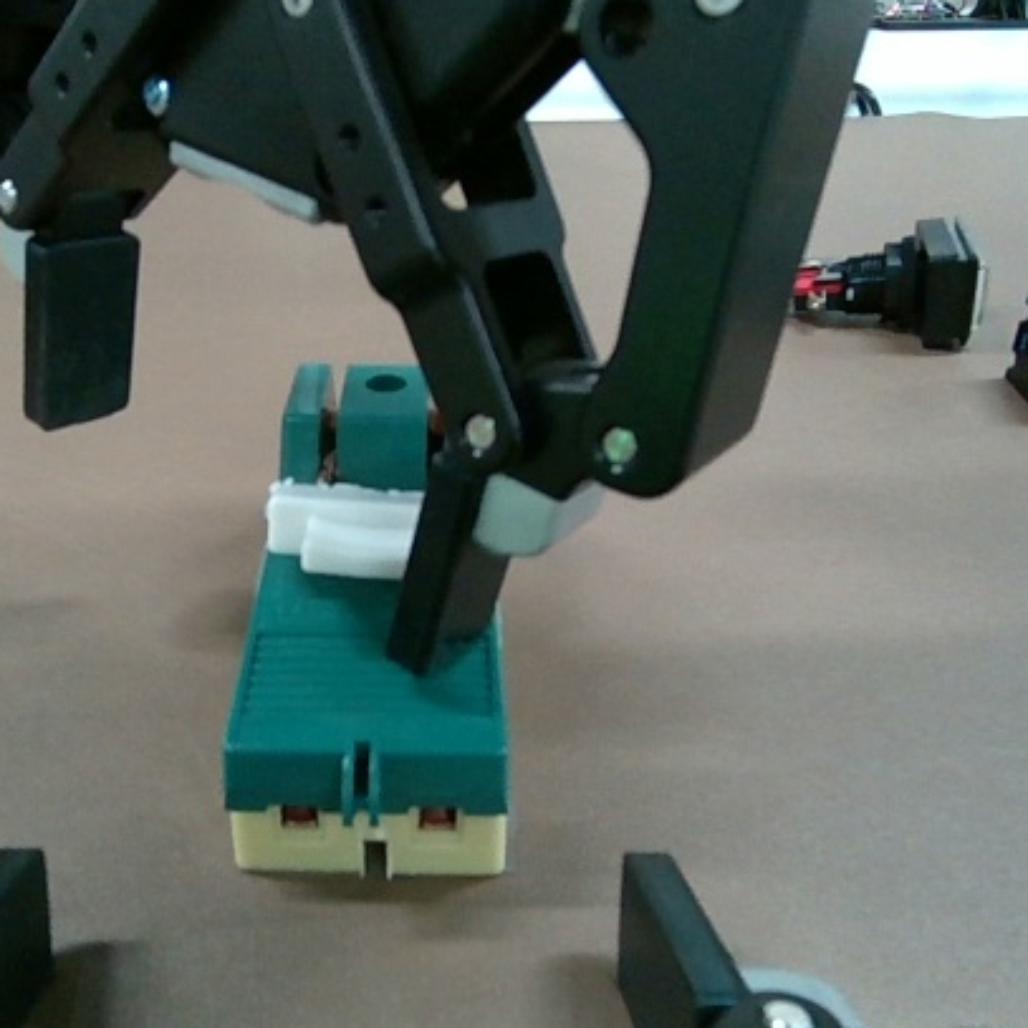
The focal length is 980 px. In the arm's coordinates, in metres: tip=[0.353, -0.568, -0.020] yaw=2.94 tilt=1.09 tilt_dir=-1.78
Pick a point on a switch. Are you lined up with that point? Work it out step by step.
Switch: pixel (370, 713)
Where the gripper would land, going straight down: (335, 913)
Gap right in the picture: about 0.007 m
Gap up in the picture: about 0.007 m
Picture right, in the arm's axes = (cos(yaw), sin(yaw)) = (cos(2.94), sin(2.94)) = (-0.980, 0.200)
Picture up, in the arm's axes = (-sin(yaw), cos(yaw)) = (-0.200, -0.980)
Move = gap right * picture right + gap up * picture up = 0.007 * (-0.980, 0.200) + 0.007 * (-0.200, -0.980) = (-0.008, -0.005) m
Target = tip + move = (0.353, -0.568) + (-0.008, -0.005) = (0.345, -0.573) m
Distance to move = sqrt((-0.008)^2 + (-0.005)^2) = 0.009 m
Lined up (within 0.02 m)? 0.009 < 0.02, so yes
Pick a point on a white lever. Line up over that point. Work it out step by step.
White lever: pixel (342, 531)
Where the gripper would land, going straight down: (335, 913)
Gap right in the picture: about 0.002 m
Gap up in the picture: about 0.033 m
Picture right, in the arm's axes = (cos(yaw), sin(yaw)) = (cos(2.94), sin(2.94)) = (-0.980, 0.200)
Picture up, in the arm's axes = (-sin(yaw), cos(yaw)) = (-0.200, -0.980)
Move = gap right * picture right + gap up * picture up = 0.002 * (-0.980, 0.200) + 0.033 * (-0.200, -0.980) = (-0.009, -0.032) m
Target = tip + move = (0.353, -0.568) + (-0.009, -0.032) = (0.344, -0.600) m
Distance to move = sqrt((-0.009)^2 + (-0.032)^2) = 0.033 m
Already lined up (within 0.02 m)? 0.033 >= 0.02, so no
